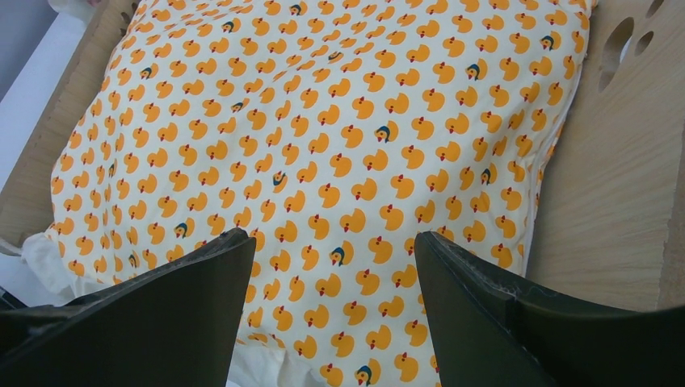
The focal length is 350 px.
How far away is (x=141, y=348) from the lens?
0.223 feet

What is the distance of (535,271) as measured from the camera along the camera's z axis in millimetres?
246

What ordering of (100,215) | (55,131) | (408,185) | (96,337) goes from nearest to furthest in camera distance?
(96,337) → (408,185) → (100,215) → (55,131)

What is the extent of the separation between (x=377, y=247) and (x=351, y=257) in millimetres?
18

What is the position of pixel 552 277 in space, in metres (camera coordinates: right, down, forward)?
(0.133, 0.053, 0.218)

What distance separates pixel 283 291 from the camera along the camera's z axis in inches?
9.31

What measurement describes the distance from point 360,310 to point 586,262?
0.421 ft

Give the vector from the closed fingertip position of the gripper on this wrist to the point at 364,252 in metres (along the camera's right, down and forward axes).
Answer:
(0.019, 0.019, 0.072)

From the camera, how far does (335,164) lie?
0.781ft

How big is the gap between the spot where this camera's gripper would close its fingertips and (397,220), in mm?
83

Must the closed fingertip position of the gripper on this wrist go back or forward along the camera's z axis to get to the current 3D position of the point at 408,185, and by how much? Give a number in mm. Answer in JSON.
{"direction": "forward", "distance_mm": 79}

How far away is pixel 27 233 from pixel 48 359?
1.340ft

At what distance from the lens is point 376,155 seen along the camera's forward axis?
235 mm

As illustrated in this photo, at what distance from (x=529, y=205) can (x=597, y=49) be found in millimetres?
126

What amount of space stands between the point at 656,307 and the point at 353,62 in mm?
218

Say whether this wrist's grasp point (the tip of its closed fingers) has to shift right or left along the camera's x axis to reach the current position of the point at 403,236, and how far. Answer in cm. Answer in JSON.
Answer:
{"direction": "right", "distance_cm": 4.3}

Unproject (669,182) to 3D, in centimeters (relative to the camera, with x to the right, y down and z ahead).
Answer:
(12.6, -0.4, 13.2)

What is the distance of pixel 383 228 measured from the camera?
0.728 feet

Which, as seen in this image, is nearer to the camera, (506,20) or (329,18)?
(506,20)

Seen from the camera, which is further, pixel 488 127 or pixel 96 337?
pixel 488 127

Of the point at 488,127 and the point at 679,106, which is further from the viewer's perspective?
the point at 488,127

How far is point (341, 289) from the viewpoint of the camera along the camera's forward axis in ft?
0.728

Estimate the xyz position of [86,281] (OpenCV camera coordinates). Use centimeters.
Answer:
(-22.6, 7.9, 31.0)

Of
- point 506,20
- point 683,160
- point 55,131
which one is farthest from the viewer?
point 55,131

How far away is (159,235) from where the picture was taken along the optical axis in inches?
10.60

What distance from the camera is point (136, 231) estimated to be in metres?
0.273

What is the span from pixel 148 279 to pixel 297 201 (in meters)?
0.161
